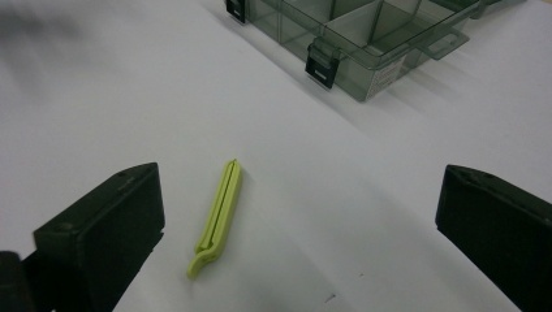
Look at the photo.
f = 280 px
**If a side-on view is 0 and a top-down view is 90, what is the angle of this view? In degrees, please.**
54°

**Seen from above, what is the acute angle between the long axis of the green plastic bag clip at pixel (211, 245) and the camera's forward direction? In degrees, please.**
12°

